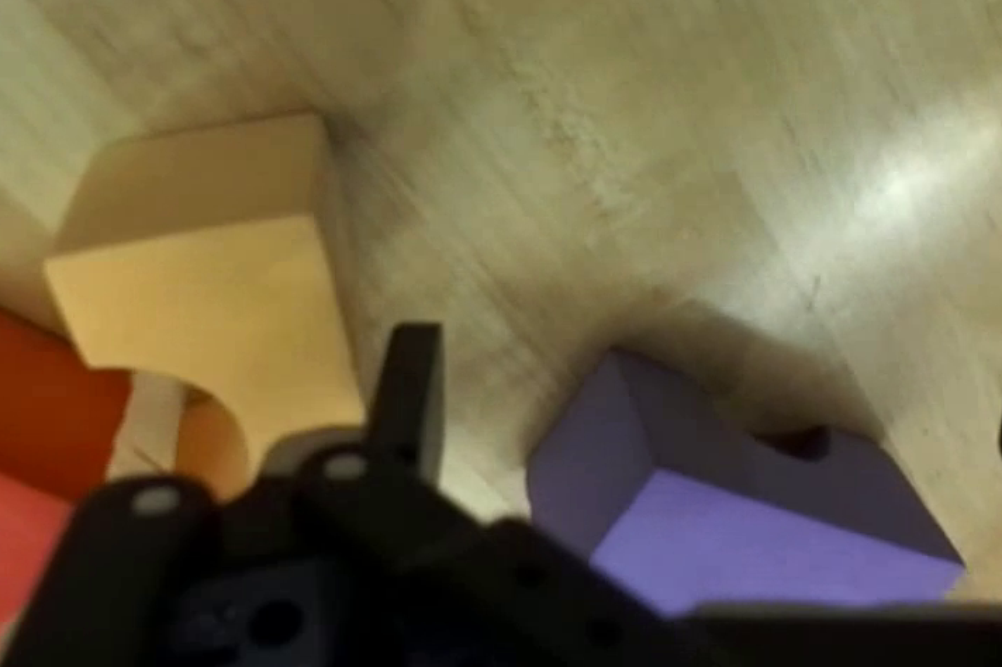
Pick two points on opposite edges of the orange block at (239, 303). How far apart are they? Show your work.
Actual size ≈ 3.7 cm
Edge pixels: (67, 327), (335, 290)
Size in the image = √((335 − 67)² + (327 − 290)²) = 271 px
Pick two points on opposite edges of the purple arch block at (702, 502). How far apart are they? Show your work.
Actual size ≈ 8.6 cm
Edge pixels: (540, 441), (947, 594)
Size in the image = √((947 − 540)² + (594 − 441)²) = 435 px
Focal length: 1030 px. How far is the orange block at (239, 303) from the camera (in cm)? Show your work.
Distance = focal length × actual size / size in the image = 1030 × 3.7 / 271 = 14.1 cm
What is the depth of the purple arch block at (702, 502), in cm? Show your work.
Distance = focal length × actual size / size in the image = 1030 × 8.6 / 435 = 20.4 cm
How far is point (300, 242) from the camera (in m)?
0.143
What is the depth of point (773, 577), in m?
0.195
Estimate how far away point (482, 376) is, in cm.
20.7
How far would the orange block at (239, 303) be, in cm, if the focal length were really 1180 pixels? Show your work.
Distance = focal length × actual size / size in the image = 1180 × 3.7 / 271 = 16.1 cm
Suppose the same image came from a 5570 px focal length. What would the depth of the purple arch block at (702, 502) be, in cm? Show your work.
Distance = focal length × actual size / size in the image = 5570 × 8.6 / 435 = 110.1 cm
